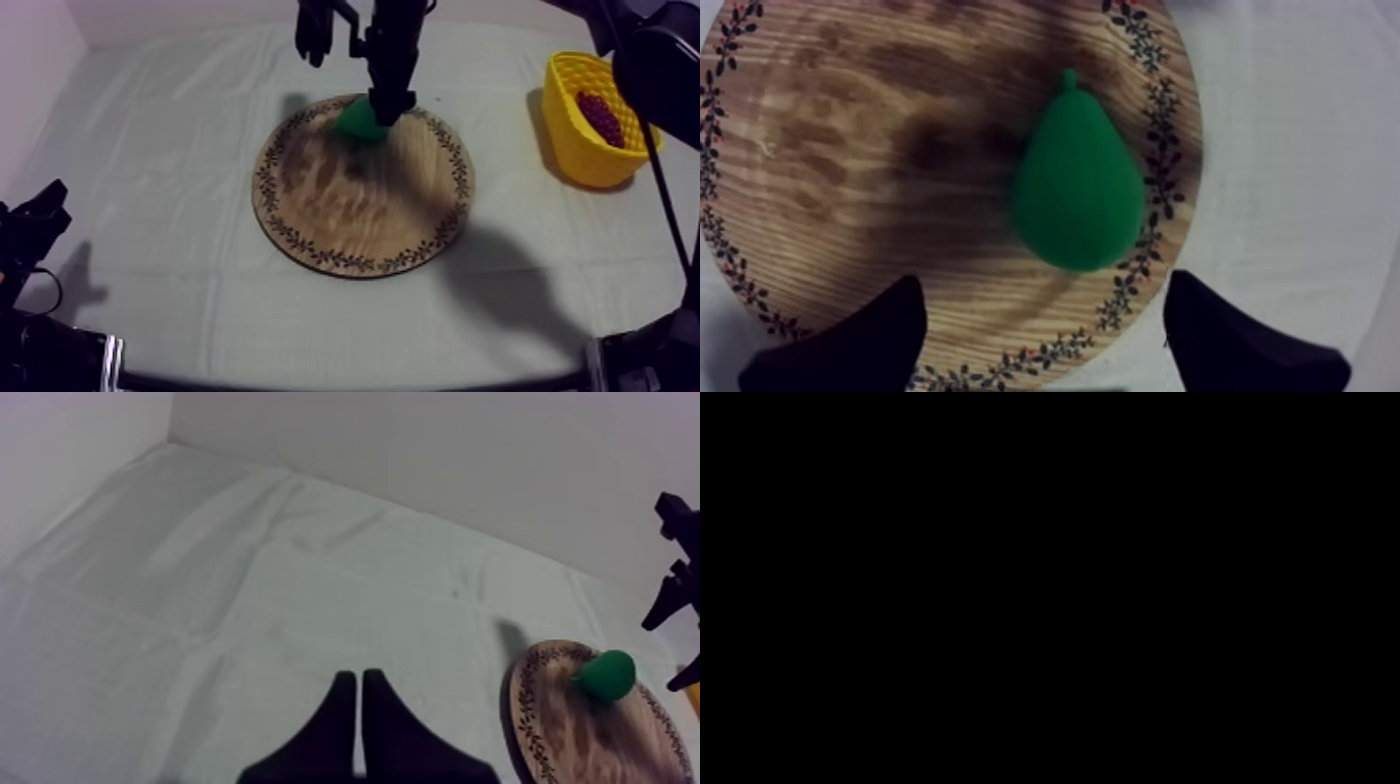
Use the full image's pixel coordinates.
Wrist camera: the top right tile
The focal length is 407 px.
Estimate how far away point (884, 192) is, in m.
0.200
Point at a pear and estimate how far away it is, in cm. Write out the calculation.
Pixel: (1075, 188)
Edge pixels: (1047, 262), (1114, 127)
Apparent size = sqrt((1114 - 1047)**2 + (262 - 127)**2) = 151 px
Physical size ~ 6.7 cm
Depth = focal length * physical size / apparent size = 407 * 6.7 / 151 = 18.1 cm
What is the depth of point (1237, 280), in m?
0.253
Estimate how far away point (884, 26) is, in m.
0.176
